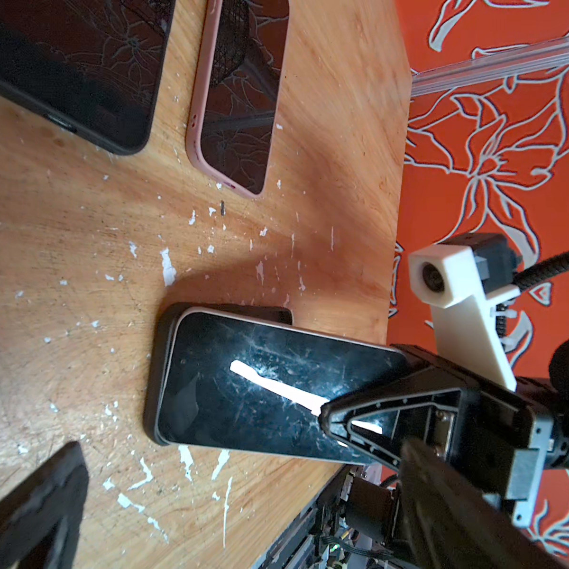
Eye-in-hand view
After a left-right mirror of this image, would the part of the black phone case seen at column 151, row 411 sit in the right or left half?
Options: right | left

right

To spot the black phone case seen at column 151, row 411 near the beginning of an edge-to-edge sweep of the photo, should the sweep begin at the right or left edge?
Options: left | right

left

